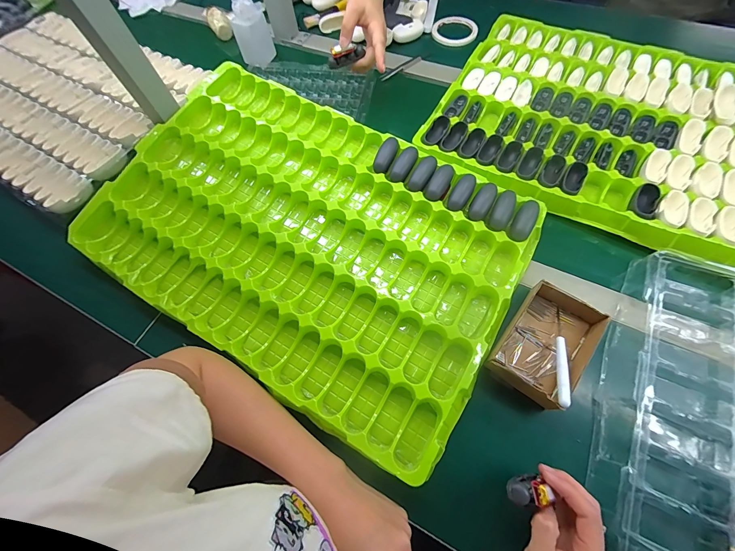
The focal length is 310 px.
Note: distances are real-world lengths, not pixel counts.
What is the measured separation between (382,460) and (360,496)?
0.037 metres

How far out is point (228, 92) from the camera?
53.6 centimetres

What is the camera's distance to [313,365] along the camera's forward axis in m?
0.368

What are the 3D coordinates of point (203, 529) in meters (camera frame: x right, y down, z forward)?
(-0.090, 0.140, 0.171)

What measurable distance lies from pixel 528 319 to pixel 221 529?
361mm

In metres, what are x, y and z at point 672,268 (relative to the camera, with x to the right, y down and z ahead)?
(0.373, -0.009, 0.380)

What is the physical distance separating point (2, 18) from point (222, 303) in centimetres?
89.0

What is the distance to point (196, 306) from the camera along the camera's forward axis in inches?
16.34

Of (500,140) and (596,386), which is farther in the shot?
(500,140)

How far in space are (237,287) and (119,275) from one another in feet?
0.535

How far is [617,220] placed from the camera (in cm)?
41.8

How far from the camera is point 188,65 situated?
2.040 ft

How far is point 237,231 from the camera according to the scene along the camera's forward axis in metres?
0.440

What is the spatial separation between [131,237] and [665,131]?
0.825 meters

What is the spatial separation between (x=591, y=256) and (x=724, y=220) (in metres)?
0.150

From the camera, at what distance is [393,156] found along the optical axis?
1.514ft

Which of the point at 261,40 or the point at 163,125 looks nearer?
the point at 163,125

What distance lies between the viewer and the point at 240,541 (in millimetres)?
182

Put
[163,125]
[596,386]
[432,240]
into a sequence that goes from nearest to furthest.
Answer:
[596,386]
[432,240]
[163,125]

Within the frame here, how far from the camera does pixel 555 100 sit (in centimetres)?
52.8

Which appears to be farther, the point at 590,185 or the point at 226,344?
the point at 590,185

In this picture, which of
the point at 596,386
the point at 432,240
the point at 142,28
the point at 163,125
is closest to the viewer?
the point at 596,386

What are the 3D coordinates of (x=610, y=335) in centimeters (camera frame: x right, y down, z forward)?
(28.8, 7.1, 36.7)
